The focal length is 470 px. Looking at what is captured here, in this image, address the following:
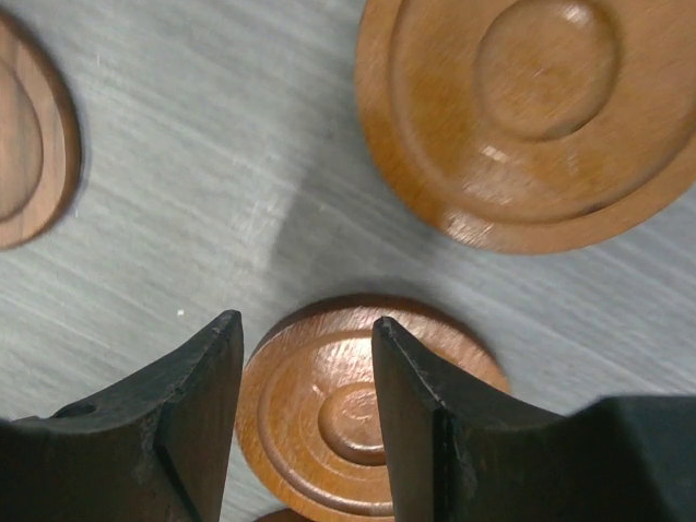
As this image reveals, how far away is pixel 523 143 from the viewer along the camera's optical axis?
14.7cm

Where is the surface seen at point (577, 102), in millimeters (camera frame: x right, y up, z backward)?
(67, 47, -144)

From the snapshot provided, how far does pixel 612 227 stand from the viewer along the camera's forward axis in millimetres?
151

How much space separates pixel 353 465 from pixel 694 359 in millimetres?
133

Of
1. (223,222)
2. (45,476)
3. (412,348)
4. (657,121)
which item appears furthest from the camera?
(223,222)

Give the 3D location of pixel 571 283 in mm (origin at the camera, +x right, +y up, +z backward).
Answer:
(77, -8, -168)

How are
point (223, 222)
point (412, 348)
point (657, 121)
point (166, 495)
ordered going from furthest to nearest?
point (223, 222) > point (657, 121) > point (412, 348) > point (166, 495)

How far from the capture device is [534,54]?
140mm

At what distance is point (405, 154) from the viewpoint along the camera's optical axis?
0.482 feet

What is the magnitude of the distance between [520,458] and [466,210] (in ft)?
0.371

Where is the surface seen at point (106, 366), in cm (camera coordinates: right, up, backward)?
(-10.3, -4.5, -19.3)

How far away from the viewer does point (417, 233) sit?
0.542 feet

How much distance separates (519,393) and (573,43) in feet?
0.403

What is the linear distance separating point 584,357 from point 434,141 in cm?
9.9

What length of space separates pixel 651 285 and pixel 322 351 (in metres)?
0.116

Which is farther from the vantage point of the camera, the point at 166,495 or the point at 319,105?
the point at 319,105

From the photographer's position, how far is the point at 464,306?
0.174 m

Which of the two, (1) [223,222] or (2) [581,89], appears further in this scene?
(1) [223,222]

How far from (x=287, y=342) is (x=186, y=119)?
0.283ft

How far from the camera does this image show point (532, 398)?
0.186 m

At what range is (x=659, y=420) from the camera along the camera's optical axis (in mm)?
34

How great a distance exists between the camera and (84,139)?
6.26 inches
